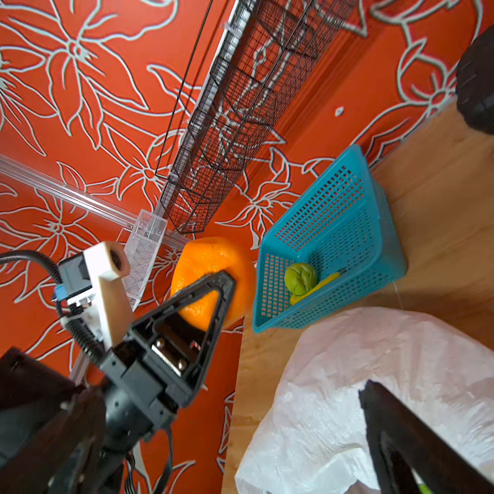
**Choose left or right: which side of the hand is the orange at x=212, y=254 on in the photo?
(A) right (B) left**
(B) left

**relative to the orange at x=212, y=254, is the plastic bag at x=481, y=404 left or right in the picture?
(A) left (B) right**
(B) right

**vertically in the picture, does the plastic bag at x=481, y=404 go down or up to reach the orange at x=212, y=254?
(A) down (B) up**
(B) up

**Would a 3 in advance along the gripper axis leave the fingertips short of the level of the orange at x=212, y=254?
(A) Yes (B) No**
(A) Yes

